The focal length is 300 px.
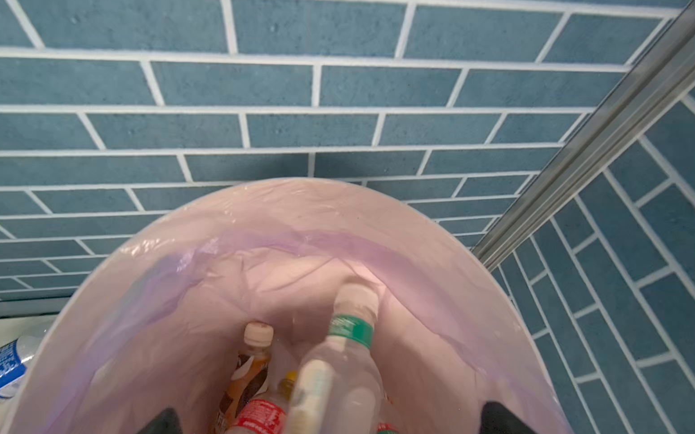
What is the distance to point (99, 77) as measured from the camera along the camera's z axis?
0.226 m

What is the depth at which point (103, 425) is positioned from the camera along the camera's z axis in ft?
0.485

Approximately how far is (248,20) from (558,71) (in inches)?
10.60

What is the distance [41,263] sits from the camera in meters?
0.372

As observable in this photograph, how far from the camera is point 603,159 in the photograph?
0.354 meters

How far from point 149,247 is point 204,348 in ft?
0.426

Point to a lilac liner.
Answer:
(215, 264)

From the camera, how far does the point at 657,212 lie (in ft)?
1.035

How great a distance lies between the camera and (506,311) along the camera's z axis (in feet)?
0.600

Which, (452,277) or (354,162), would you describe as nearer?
(452,277)

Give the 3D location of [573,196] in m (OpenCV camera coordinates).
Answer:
(0.276, -0.021, 0.399)

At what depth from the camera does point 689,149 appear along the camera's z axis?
0.297m

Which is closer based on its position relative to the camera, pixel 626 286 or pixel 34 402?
pixel 34 402

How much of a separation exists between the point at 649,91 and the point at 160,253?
1.376 ft

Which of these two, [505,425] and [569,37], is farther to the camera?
[569,37]

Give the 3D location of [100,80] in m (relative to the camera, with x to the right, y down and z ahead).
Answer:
(-0.186, -0.096, 0.227)

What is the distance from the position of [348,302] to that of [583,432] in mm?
364

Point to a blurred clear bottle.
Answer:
[336, 386]

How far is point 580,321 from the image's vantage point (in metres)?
0.384
